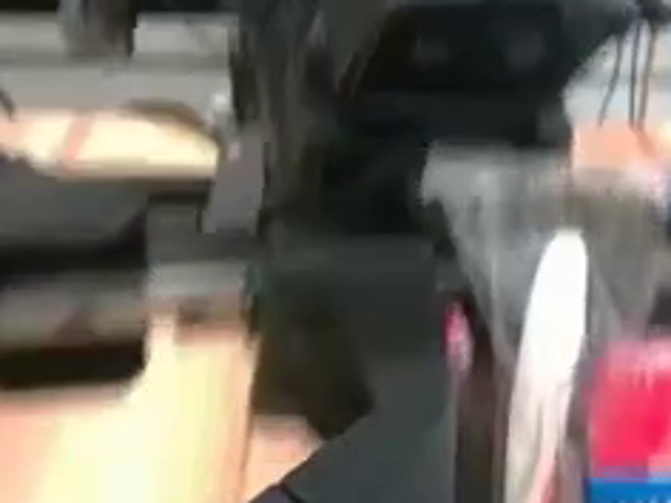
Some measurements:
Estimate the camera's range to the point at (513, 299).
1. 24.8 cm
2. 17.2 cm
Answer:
2
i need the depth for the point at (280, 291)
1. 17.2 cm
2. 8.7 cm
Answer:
1
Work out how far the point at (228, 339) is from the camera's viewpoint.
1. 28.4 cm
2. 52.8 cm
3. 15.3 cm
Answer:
2
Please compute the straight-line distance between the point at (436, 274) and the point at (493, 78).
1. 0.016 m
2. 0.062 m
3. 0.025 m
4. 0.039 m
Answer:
4
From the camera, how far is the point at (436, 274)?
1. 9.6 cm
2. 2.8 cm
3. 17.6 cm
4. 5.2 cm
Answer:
3
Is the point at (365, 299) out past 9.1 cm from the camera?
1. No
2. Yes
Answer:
2
